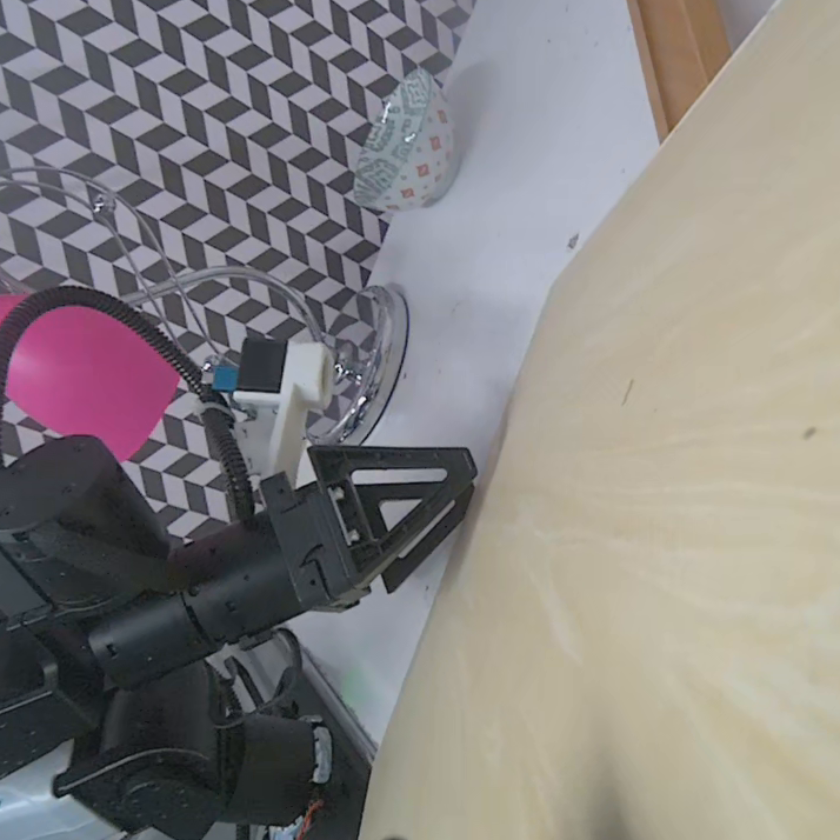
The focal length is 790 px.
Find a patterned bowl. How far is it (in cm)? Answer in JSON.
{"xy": [402, 171], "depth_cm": 62.5}
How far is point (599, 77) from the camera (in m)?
0.505
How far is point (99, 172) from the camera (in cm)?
66.4
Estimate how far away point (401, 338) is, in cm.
59.1
